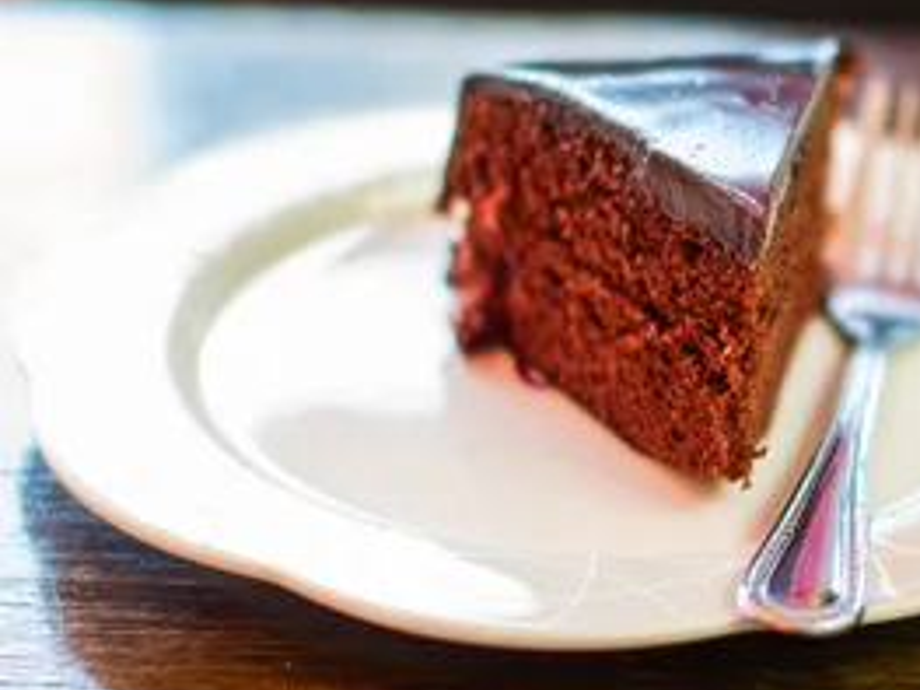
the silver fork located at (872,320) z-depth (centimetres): 61.5
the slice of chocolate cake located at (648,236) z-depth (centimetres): 57.9
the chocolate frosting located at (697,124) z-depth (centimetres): 57.6
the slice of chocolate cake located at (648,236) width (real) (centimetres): 6.7
